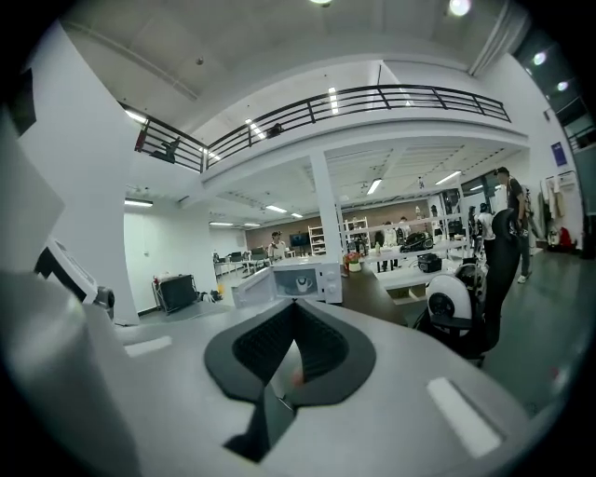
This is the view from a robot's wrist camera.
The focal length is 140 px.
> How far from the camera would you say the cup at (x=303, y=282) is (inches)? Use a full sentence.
The cup at (x=303, y=282) has a depth from the camera of 33.1 in.
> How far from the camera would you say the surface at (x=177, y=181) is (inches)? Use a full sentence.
The surface at (x=177, y=181) has a depth from the camera of 79.5 in.
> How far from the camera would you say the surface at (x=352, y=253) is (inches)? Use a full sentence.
The surface at (x=352, y=253) has a depth from the camera of 50.2 in.
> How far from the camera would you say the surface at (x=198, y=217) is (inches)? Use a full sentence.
The surface at (x=198, y=217) has a depth from the camera of 142.1 in.
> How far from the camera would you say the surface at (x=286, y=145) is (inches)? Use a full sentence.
The surface at (x=286, y=145) has a depth from the camera of 74.1 in.
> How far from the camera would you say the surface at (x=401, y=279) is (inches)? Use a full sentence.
The surface at (x=401, y=279) has a depth from the camera of 66.8 in.
